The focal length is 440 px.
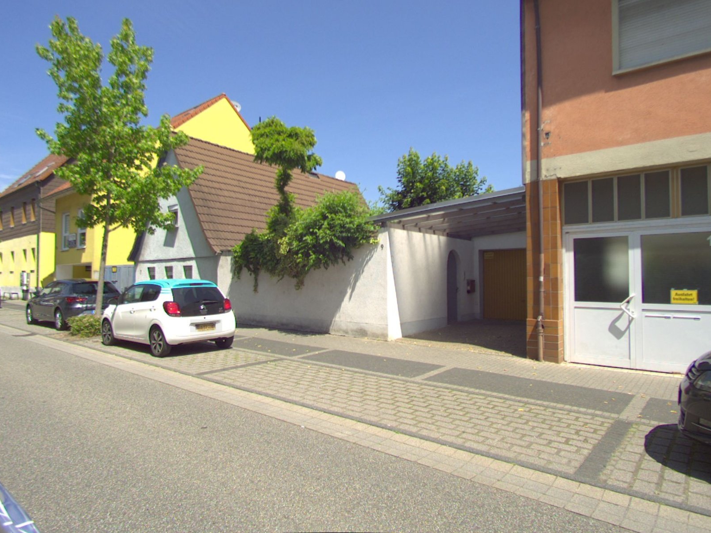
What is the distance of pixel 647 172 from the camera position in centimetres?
745

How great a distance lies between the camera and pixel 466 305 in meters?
13.5

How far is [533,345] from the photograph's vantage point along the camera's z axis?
9.15 m

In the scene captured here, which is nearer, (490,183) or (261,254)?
(261,254)

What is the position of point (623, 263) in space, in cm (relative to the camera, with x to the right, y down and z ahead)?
(455, -5, 771)

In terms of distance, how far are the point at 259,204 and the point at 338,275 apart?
7.92 m

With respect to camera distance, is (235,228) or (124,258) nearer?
(235,228)

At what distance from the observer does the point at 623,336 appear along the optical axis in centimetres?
765

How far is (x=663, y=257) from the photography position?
7324 millimetres

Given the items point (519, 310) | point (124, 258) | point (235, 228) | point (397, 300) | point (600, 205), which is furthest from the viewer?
point (124, 258)

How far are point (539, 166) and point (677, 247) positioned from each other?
2492 mm

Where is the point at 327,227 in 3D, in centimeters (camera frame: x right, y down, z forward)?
(-66, -90, 1044)

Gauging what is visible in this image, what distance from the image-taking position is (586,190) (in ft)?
26.6

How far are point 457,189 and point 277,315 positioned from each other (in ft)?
26.7

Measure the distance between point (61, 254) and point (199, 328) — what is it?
19.7m

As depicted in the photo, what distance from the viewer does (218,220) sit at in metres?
15.5

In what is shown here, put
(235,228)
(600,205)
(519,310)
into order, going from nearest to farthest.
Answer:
(600,205), (519,310), (235,228)

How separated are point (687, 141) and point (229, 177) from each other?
48.0ft

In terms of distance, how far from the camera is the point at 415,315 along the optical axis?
1112 cm

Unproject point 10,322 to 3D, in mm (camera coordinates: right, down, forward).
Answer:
(-12077, 1890, 15084)

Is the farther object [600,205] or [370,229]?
[370,229]

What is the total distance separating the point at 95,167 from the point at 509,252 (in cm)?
1186

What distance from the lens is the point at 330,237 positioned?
1033 cm
